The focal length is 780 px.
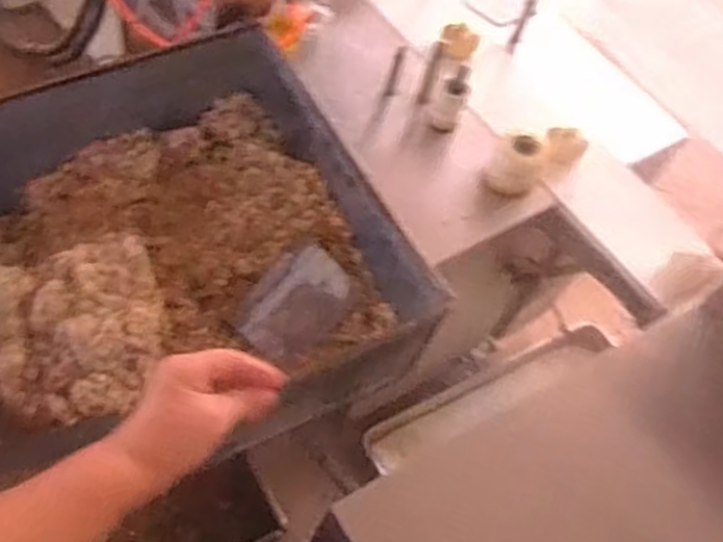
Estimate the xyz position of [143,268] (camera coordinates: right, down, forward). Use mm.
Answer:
(-238, -2, 808)

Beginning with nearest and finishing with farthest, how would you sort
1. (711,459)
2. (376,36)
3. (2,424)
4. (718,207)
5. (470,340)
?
(2,424) < (711,459) < (376,36) < (470,340) < (718,207)

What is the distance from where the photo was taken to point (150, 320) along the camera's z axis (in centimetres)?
77.1

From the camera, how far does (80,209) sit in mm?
914

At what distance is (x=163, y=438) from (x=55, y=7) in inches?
84.99

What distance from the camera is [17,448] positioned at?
0.72 meters

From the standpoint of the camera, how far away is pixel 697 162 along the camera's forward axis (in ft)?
8.29

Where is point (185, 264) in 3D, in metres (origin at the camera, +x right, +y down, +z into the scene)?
(-0.211, -0.007, 0.894)

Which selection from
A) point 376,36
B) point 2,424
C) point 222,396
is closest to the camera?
point 222,396

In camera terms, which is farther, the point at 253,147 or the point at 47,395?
the point at 253,147

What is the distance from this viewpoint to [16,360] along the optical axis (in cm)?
72.6

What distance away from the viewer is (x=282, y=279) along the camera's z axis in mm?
891

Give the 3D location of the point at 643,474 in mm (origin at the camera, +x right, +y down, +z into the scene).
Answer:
(294, 221, 908)

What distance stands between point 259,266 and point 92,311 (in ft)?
0.76

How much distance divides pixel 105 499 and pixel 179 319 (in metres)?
0.35

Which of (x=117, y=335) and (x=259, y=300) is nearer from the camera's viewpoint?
(x=117, y=335)

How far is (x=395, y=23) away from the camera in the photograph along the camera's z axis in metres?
1.44

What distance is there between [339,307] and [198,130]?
12.08 inches

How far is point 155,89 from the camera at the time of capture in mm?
1031

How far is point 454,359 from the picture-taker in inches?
71.19

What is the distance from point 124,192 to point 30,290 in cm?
22.6

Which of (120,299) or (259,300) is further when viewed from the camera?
(259,300)

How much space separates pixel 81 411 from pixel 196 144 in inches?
16.17
